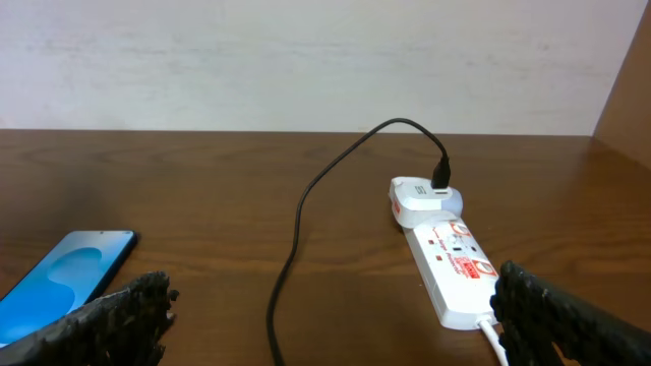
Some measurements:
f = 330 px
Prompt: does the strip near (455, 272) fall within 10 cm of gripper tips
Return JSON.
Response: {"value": false}

